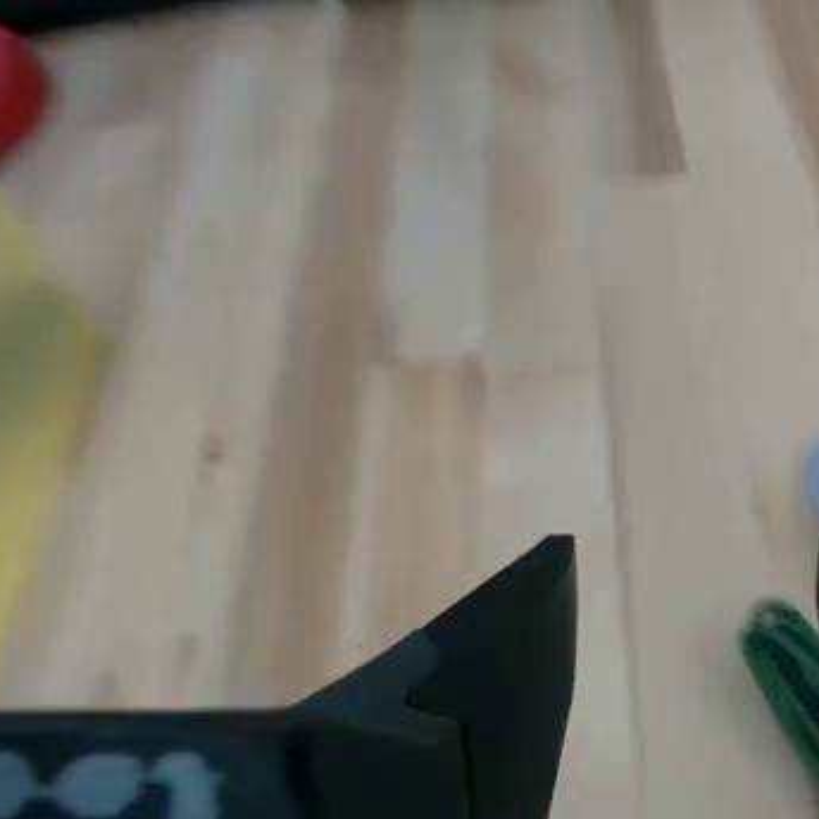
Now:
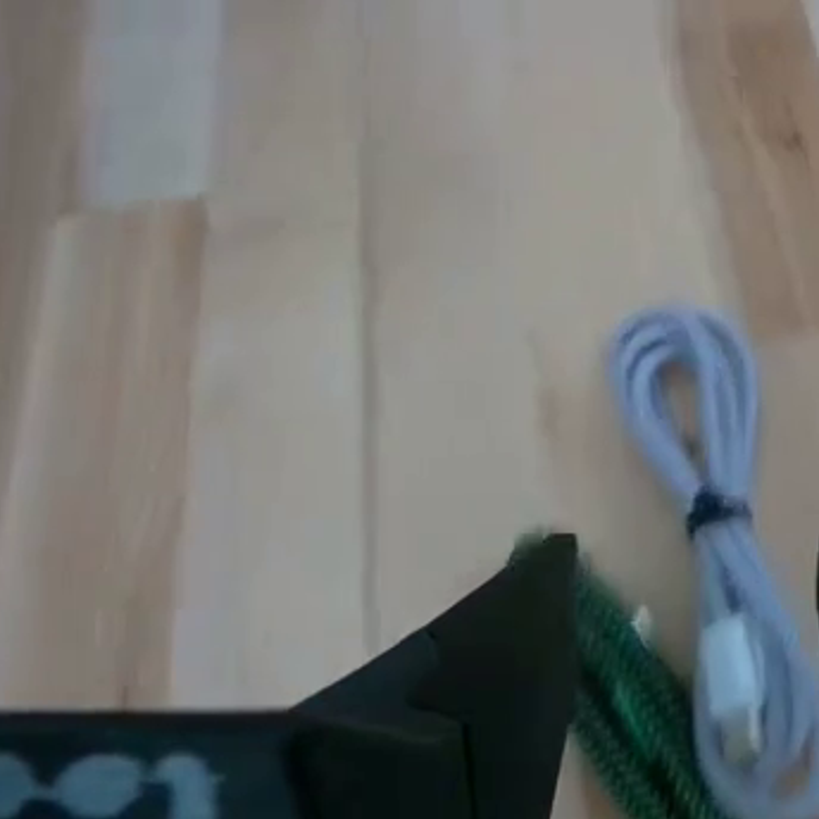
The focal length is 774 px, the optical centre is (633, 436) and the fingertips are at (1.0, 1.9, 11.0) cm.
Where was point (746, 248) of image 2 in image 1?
out of view
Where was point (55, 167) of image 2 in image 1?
[368, 329]
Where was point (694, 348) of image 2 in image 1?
out of view
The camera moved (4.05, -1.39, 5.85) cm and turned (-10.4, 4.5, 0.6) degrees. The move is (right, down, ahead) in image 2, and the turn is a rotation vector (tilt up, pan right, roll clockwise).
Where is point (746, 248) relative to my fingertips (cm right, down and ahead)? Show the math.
Same point in image 1: out of view, so can't triangulate
Depth ≈ 19.9 cm
Right of the camera = (x − centre x) × depth / focal length = (746 − 633) × 19.9 / 774 = 2.9 cm
Down from the camera = (y − centre y) × depth / focal length = (248 − 436) × 19.9 / 774 = -4.8 cm
Offset = (right, down, depth) − fingertips = (2.9, -4.8, 19.9) − (1.0, 1.9, 11.0) = (1.9, -6.7, 8.9) cm
Is that point where the fingertips would close? no
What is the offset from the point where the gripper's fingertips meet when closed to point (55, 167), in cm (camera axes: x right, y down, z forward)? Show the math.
Same point in image 1: (368, 329)
Lens distortion: small
Without the rotation = (368, 329) rotated by (10.4, -4.5, -0.6) degrees = (283, 178)
Shift in x = 283 − 55 = 228 px
Pixels from centre = 283 − 633 = -350 px
Depth = (focal length × move right − pixels from centre × move ahead) / shift = (774 × 4.05 − (-350) × 5.85) / 228 = (3134.7 − (-2047.5)) / 228 = 5182.2 / 228 = 22.7 cm
Right of the camera ≈ -17.2 cm
Down from the camera ≈ -8.0 cm
Offset = (right, down, depth) − fingertips = (-17.2, -8.0, 22.7) − (1.0, 1.9, 11.0) = (-18.2, -9.9, 11.7) cm
Is that point where the fingertips would close? no
